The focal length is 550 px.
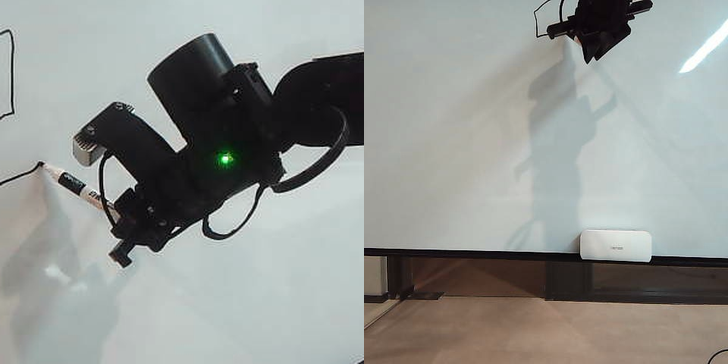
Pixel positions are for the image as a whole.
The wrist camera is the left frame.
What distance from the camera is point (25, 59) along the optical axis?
1.817ft

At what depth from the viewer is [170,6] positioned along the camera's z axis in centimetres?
64.9

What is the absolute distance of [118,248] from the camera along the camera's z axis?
0.454m

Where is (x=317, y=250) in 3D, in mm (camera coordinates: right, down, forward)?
(199, 102, 835)

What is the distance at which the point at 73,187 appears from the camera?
55.4 cm

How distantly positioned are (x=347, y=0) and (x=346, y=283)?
0.416m

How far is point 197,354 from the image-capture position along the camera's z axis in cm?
71.6

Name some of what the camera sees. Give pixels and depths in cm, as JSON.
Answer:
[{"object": "marker pen", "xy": [77, 187], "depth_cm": 55.3}]

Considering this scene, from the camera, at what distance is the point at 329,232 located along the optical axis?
0.846m

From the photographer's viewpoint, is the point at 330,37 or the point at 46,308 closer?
the point at 46,308

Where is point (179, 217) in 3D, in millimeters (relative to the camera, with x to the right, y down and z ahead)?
(-1, 30, 463)

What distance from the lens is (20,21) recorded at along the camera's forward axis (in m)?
0.547

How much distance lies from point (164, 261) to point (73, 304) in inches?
5.04

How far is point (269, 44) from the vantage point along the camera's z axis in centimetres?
74.2

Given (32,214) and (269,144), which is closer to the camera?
(269,144)

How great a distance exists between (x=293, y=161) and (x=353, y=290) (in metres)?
0.256

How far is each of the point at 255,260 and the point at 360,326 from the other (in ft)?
0.889

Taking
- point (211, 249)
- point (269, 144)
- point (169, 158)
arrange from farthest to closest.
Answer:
1. point (211, 249)
2. point (169, 158)
3. point (269, 144)
